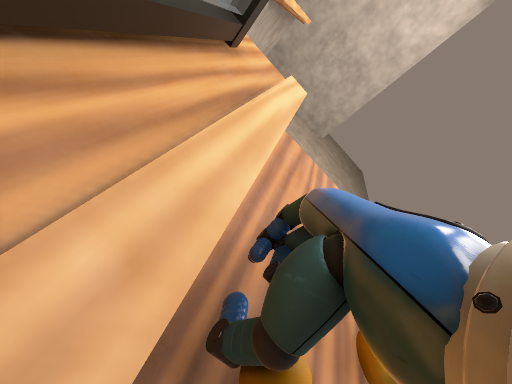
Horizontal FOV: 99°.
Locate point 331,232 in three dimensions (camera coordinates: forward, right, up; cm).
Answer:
(9.1, 3.1, -1.7)

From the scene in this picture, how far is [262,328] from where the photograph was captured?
9.2cm

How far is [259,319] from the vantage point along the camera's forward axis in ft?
0.32

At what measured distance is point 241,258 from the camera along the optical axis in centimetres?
22.1

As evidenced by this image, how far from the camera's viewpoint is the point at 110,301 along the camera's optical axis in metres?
0.08

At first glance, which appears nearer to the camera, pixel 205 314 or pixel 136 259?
pixel 136 259

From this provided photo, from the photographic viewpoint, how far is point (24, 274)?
0.07 m

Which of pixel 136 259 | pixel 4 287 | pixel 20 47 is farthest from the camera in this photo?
pixel 20 47

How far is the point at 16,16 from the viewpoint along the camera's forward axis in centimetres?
12.0

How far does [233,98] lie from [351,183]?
3.94 metres

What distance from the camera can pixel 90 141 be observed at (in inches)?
4.99

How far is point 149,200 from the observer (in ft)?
0.38

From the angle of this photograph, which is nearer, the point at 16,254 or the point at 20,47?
the point at 16,254

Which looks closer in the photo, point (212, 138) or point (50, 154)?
point (50, 154)

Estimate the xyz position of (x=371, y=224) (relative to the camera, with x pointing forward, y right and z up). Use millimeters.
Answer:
(72, 38, -11)

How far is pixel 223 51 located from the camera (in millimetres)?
356

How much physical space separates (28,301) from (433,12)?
4.20 metres

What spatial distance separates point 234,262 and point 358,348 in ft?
0.64

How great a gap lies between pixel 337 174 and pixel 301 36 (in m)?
2.16

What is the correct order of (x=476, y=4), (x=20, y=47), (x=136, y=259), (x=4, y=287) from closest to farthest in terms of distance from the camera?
(x=4, y=287), (x=136, y=259), (x=20, y=47), (x=476, y=4)

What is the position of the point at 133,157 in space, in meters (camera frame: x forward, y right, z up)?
(0.140, -0.079, 0.022)

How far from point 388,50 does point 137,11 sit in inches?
154.66

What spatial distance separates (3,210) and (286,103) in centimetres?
37.3
